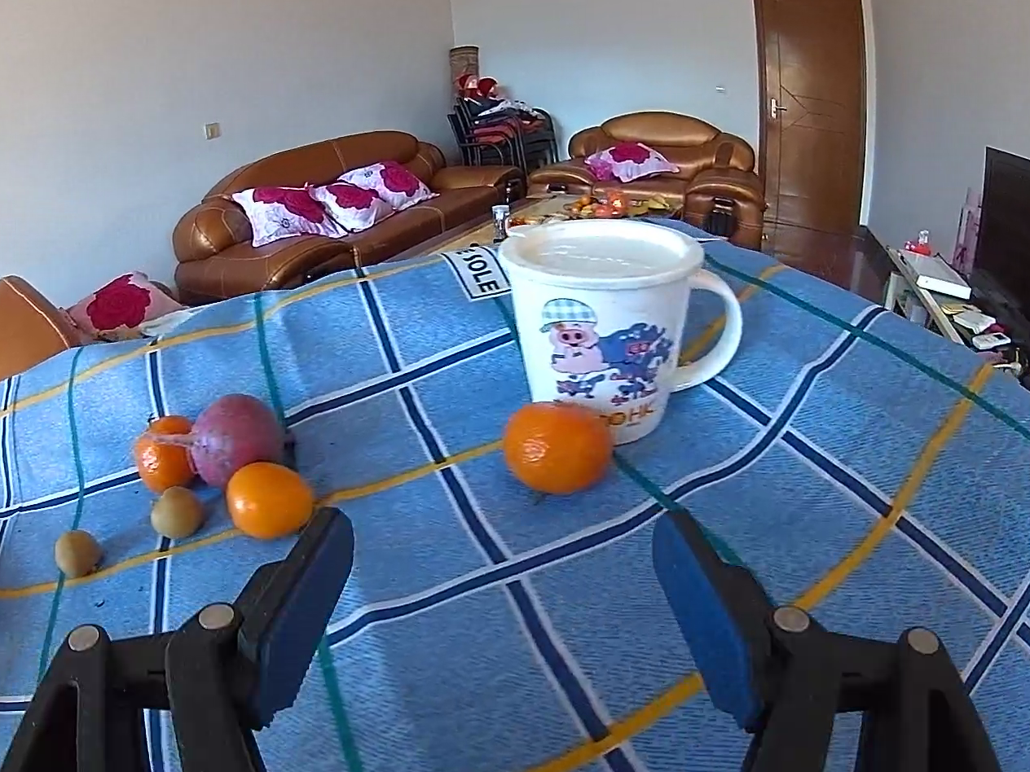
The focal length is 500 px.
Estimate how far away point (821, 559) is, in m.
0.164
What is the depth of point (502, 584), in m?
0.181
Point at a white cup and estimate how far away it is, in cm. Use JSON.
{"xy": [600, 291], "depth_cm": 19.9}
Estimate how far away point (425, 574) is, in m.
0.189
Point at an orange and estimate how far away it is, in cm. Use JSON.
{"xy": [556, 445], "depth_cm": 20.7}
